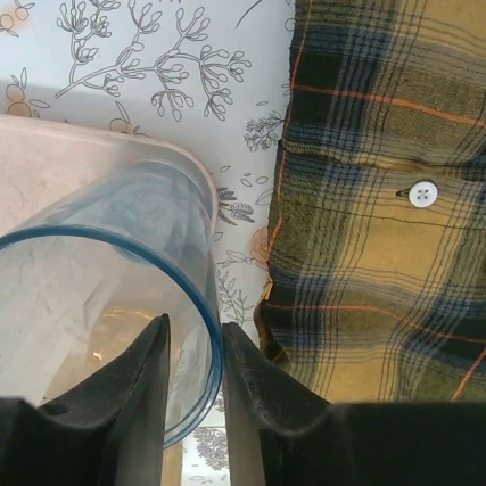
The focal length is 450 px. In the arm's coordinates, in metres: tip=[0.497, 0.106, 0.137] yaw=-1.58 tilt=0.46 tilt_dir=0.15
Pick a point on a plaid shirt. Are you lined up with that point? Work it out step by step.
Plaid shirt: at (396, 301)
Where the gripper would land: (212, 228)
Error right in the image ≈ 0.100 m
Error up in the image ≈ -0.032 m
Image right, in the arm's axes = (cos(yaw), sin(yaw)) = (cos(-1.58), sin(-1.58)) = (-0.009, -1.000)
Image up, in the arm's axes = (-sin(yaw), cos(yaw)) = (1.000, -0.009)
Move = error right · image right + error up · image up = 0.100 · (-0.009, -1.000) + (-0.032) · (1.000, -0.009) = (-0.033, -0.100) m
Target = tip + move = (0.497, 0.106) + (-0.033, -0.100) = (0.464, 0.006) m
Length of the move = √((-0.033)² + (-0.100)²) = 0.105 m
Lined up (within 0.02 m)? 0.105 ≥ 0.02, so no
